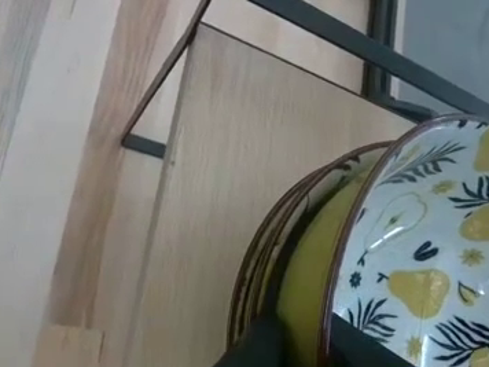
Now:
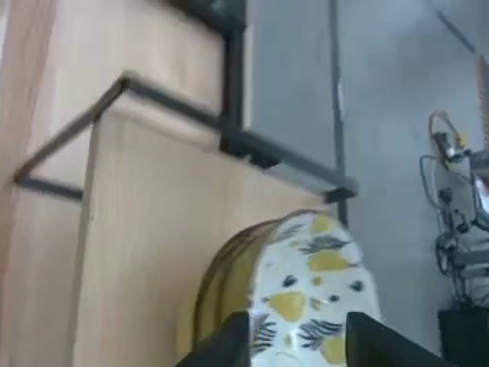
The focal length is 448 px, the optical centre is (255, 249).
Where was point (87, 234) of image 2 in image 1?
[163, 184]
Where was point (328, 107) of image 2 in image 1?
out of view
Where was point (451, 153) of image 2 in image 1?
out of view
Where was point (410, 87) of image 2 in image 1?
out of view
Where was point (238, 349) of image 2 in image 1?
on the gripper
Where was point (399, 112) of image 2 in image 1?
out of view
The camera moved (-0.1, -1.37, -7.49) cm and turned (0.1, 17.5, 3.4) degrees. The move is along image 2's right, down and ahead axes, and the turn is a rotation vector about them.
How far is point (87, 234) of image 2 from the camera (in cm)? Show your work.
Same point in image 1: (163, 184)
Lens distortion: small
With the camera's turn undone = (163, 184) rotated by (-0.1, -17.5, -3.4) degrees = (1, 188)
Disparity in x = 1 − 87 = -86 px
Pixels from centre = 1 − 255 = -254 px
Depth = (focal length × move right − pixels from centre × move ahead) ÷ disparity = (448 × (-0.1) − (-254) × (-7.49)) ÷ (-86) = (-44.8 − 1902.46) ÷ (-86) = -1947.26 ÷ (-86) = 22.6 cm
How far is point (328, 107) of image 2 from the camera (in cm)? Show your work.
Same point in image 1: out of view, so can't triangulate
Estimated depth ≈ 224.1 cm
